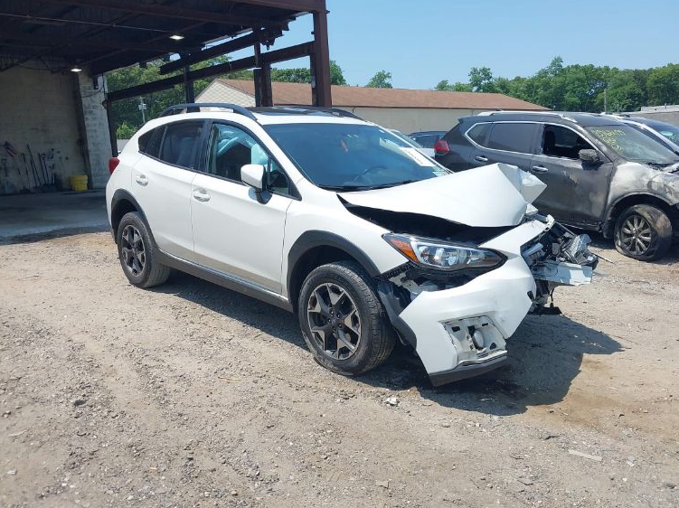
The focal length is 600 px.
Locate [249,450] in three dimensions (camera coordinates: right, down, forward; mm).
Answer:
(-506, 1114, 3398)

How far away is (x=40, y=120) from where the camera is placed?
68.6 feet

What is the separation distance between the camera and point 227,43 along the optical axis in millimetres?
15716

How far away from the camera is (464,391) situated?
4.07m

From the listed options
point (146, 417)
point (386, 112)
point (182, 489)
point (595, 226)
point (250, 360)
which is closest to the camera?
point (182, 489)

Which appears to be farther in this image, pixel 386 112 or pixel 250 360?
pixel 386 112

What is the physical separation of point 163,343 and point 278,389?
137cm

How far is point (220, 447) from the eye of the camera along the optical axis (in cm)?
343

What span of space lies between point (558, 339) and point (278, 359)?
2.36 m

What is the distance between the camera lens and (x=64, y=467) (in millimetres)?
3249

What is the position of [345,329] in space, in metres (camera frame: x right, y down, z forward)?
(0.05, 0.53, 4.19)

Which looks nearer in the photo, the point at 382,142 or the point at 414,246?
the point at 414,246

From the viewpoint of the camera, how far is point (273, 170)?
477 centimetres

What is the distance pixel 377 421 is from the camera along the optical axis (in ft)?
12.1

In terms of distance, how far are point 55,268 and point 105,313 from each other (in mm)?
2495

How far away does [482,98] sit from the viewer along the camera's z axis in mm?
52983

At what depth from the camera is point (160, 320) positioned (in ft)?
18.2

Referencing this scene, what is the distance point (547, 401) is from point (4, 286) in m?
6.01

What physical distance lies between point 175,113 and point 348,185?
2.60 meters

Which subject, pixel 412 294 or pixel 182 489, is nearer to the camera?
pixel 182 489

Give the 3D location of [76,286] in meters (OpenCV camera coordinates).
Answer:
(-2.96, 0.36, 6.84)

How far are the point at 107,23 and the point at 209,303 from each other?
1140 cm

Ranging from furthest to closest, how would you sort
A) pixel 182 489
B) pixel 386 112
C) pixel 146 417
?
1. pixel 386 112
2. pixel 146 417
3. pixel 182 489
